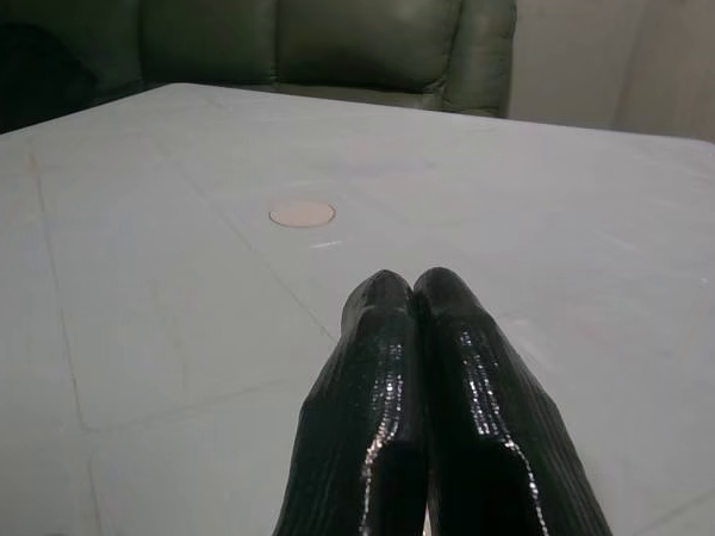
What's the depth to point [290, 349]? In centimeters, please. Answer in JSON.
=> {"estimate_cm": 23.2}
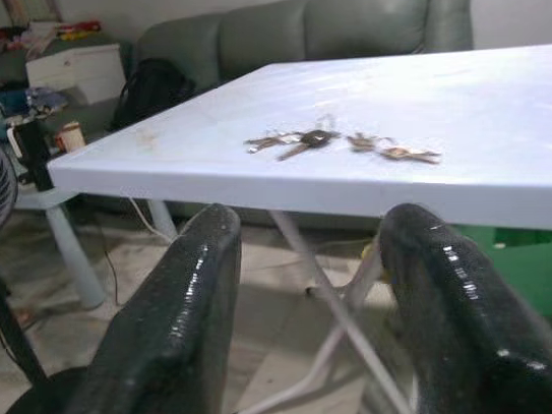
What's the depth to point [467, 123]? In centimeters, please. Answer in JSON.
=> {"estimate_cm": 47.1}
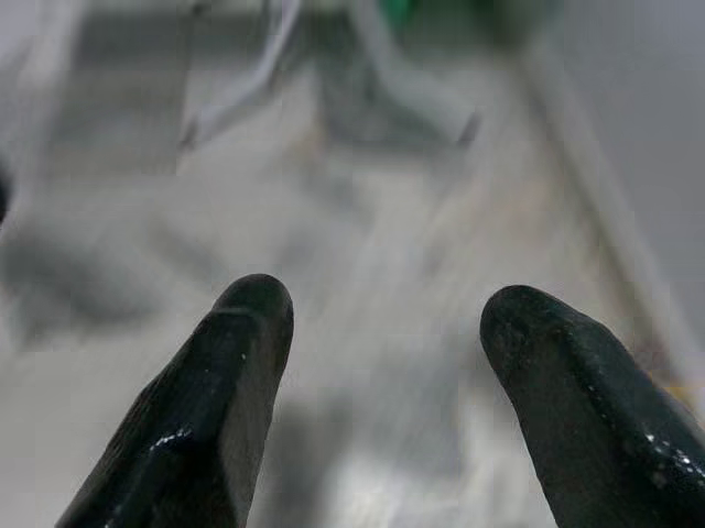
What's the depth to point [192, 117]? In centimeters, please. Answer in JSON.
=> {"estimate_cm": 91.8}
